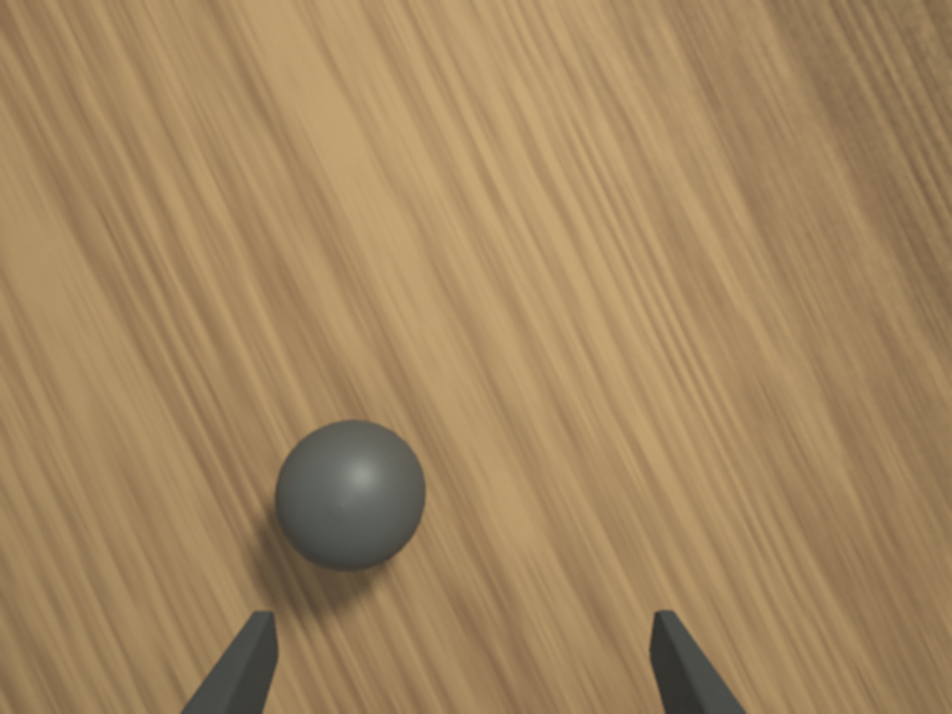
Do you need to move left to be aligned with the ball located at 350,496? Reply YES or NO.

YES.

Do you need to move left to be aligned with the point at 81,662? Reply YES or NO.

YES.

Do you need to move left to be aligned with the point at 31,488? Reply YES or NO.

YES.

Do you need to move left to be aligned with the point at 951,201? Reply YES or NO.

NO.

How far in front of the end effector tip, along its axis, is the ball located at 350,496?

Approximately 9.1 centimeters.

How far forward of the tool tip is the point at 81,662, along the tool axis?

Approximately 11.0 centimeters.

